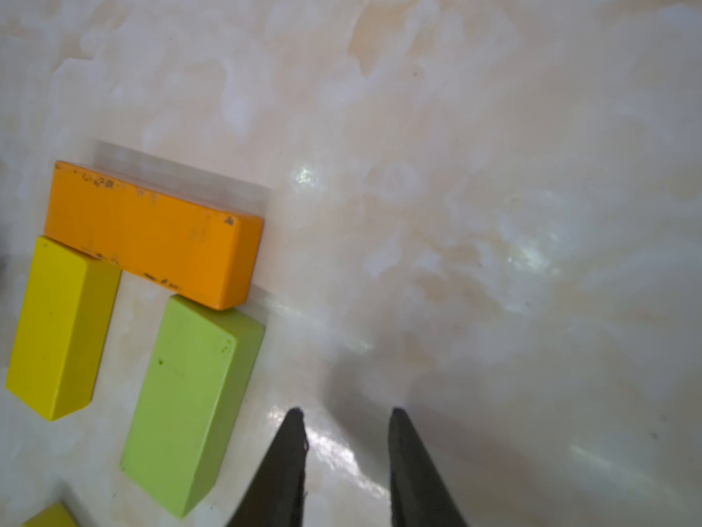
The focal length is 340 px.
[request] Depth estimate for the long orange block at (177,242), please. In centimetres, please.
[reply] It's about 11.0 cm away.
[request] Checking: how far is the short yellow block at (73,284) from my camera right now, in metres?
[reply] The camera is 0.124 m from the short yellow block at (73,284).
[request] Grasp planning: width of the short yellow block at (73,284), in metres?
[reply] 0.032 m, roughly.
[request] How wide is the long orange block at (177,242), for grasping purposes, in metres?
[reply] Approximately 0.028 m.
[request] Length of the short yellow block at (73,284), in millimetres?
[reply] I make the short yellow block at (73,284) about 61 mm.
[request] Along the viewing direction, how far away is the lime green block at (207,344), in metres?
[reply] The lime green block at (207,344) sits about 0.105 m away.
